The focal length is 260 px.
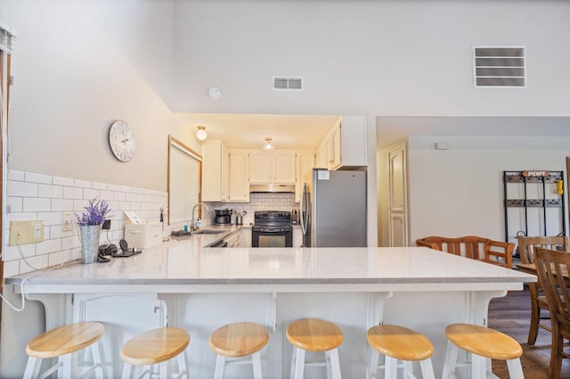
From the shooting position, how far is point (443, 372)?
4.77 ft

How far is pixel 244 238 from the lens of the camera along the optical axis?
13.4 feet

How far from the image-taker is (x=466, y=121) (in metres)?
3.26

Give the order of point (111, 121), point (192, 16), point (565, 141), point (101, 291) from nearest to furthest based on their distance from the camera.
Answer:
point (101, 291)
point (111, 121)
point (192, 16)
point (565, 141)

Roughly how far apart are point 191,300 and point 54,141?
1123mm

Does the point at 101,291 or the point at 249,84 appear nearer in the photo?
the point at 101,291

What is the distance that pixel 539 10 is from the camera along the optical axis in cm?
308

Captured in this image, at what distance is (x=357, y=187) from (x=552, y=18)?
310 centimetres

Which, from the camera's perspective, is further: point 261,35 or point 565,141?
point 565,141

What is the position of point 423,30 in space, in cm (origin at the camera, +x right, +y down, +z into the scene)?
(166, -190, 311)

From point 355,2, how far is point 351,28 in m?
0.31

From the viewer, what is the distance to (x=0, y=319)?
1.08 meters

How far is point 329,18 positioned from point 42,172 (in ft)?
10.5

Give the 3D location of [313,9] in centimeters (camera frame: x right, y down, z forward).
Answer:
(35, -215, 310)

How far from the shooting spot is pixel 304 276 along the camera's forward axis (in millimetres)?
1194

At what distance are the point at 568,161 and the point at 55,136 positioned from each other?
21.6 feet

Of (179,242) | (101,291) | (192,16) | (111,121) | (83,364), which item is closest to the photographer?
(101,291)

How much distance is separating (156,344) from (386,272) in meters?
1.09

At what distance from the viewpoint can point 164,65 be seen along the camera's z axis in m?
2.76

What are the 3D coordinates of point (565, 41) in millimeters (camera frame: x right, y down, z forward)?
(3345, -1760, 3088)

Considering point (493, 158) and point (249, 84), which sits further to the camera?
point (493, 158)

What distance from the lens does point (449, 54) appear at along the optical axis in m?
3.10

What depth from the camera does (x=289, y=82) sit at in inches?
121
